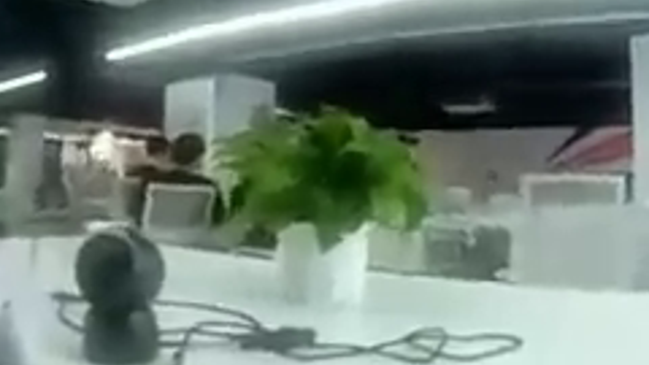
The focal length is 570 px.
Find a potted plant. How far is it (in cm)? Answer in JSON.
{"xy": [323, 177], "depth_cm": 85.8}
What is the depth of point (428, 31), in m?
4.535
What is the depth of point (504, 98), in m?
4.911
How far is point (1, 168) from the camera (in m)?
4.628
